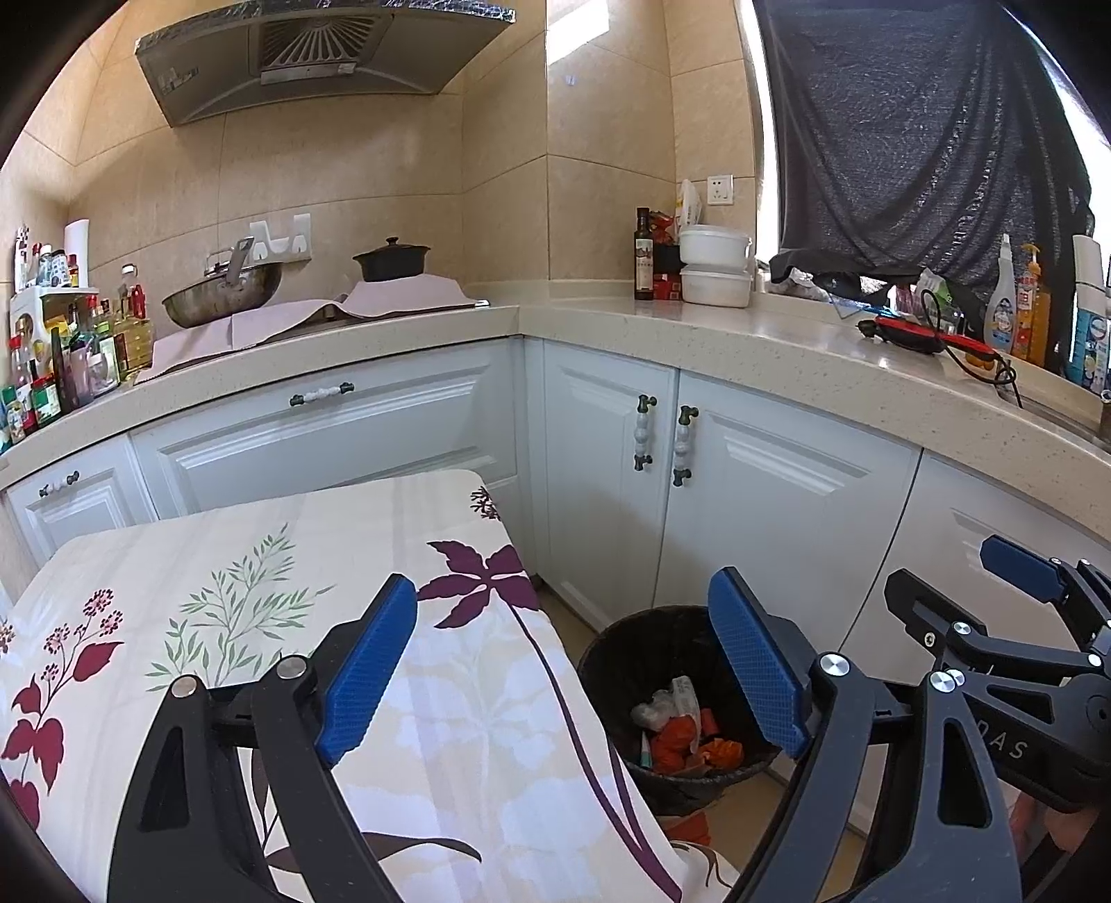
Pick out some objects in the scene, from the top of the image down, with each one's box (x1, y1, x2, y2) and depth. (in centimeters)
dark glass bottle: [635, 208, 654, 300], 90.6 cm
white plastic container: [679, 225, 751, 274], 83.6 cm
black cooking pot: [353, 237, 430, 282], 86.4 cm
white plastic container: [681, 268, 752, 308], 90.0 cm
black trash bin: [577, 606, 779, 816], 54.0 cm

